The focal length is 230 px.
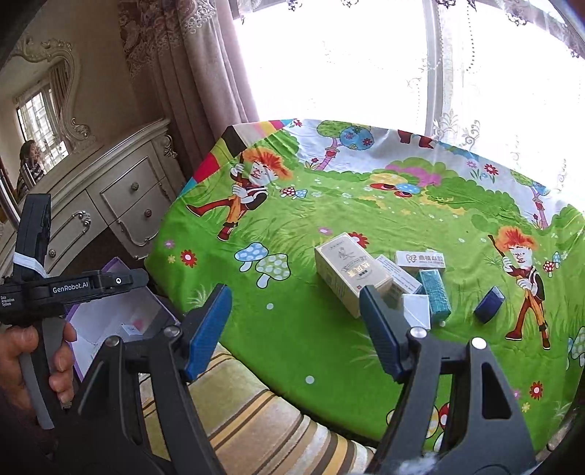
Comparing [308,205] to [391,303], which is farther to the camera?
[308,205]

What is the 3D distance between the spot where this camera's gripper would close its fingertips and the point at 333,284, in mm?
163

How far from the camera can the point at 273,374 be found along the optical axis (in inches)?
8.56

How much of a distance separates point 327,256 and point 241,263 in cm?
14.5

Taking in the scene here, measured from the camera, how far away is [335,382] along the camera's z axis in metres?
0.20

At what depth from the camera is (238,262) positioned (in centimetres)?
34.9

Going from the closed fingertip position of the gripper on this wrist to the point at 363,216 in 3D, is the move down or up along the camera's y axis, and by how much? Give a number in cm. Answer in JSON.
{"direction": "up", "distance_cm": 5.6}

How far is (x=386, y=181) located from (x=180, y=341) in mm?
502

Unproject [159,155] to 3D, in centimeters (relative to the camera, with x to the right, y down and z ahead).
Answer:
(-47.6, -25.0, 65.0)

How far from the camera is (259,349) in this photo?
243 mm

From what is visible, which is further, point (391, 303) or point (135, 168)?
point (135, 168)

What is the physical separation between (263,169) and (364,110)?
1.260ft

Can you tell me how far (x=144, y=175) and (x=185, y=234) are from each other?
0.42 meters

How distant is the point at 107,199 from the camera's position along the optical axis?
507 mm

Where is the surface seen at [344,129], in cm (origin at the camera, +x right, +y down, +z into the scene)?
(14.3, -28.6, 60.9)

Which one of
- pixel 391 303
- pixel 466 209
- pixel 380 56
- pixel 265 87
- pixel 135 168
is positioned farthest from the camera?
pixel 265 87

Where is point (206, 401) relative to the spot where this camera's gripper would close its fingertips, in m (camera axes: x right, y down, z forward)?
(-0.083, 0.124, 0.018)

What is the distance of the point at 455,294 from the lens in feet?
0.82

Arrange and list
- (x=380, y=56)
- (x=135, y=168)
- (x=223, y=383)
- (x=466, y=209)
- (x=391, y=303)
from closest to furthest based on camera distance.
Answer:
(x=223, y=383) → (x=391, y=303) → (x=466, y=209) → (x=380, y=56) → (x=135, y=168)

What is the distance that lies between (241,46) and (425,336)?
0.82 m

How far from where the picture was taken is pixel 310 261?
33.7 centimetres

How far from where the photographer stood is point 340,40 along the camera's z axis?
467 mm

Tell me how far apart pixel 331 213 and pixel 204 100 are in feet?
1.64

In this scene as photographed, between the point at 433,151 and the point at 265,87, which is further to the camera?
the point at 265,87

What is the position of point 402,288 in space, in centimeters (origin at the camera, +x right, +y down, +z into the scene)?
(12.8, 7.4, 24.3)

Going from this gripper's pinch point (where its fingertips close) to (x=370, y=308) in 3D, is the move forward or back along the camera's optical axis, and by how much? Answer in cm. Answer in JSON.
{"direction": "back", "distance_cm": 3.4}

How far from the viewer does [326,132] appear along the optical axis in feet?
2.05
